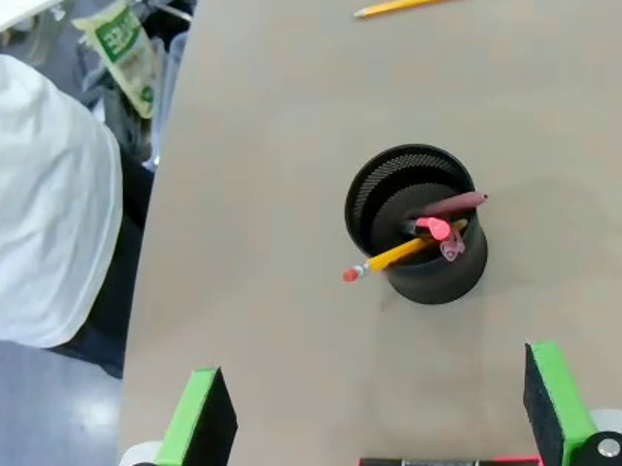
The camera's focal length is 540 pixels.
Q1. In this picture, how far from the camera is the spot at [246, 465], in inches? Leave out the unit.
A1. 16.2

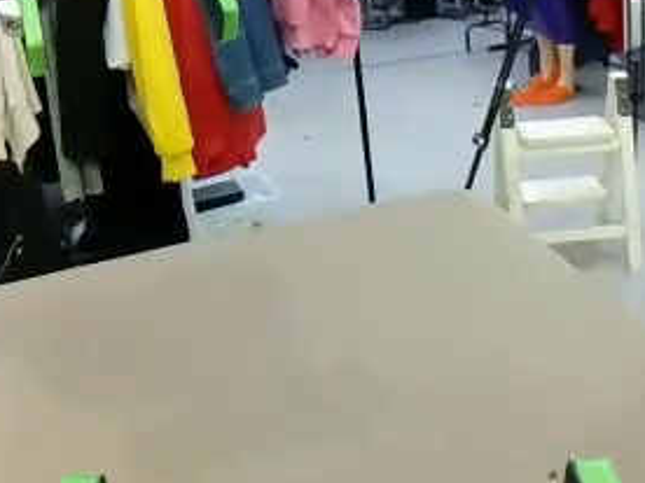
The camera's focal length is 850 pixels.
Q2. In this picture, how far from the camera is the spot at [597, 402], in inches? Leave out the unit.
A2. 20.2

